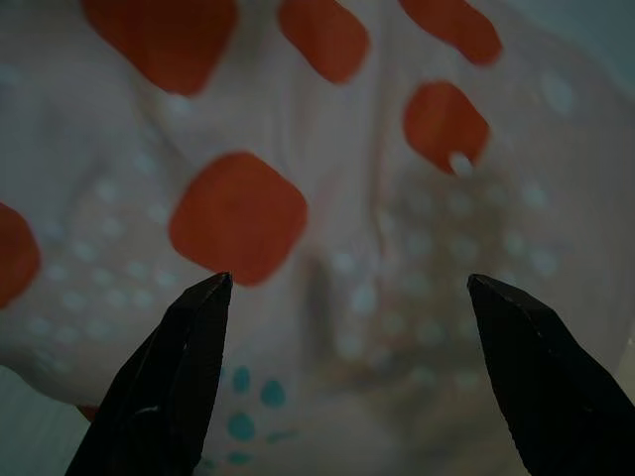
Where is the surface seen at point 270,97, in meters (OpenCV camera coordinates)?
(-0.020, -0.056, 0.167)

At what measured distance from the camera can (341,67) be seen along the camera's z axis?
16.6 centimetres

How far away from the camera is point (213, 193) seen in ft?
0.556

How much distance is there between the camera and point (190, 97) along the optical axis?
0.163m

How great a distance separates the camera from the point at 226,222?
17.1cm

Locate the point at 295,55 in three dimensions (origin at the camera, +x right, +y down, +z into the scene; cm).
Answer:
(-0.9, -7.4, 16.5)

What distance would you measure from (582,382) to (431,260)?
11.0 cm

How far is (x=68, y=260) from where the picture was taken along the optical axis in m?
0.164

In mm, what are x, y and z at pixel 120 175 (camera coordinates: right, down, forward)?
(-80, -24, 162)

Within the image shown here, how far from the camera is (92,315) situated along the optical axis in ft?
0.556

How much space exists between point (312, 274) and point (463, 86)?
0.341 ft

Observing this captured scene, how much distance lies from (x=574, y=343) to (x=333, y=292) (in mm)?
109

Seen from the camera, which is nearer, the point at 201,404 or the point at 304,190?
the point at 201,404

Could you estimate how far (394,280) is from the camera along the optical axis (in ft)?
0.582

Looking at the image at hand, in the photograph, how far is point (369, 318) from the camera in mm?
177

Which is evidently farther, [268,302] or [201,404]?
[268,302]

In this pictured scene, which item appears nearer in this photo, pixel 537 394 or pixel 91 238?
pixel 537 394

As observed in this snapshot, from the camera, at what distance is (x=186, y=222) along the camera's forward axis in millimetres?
169

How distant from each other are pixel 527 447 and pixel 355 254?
0.104m

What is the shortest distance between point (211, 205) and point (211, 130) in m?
0.031
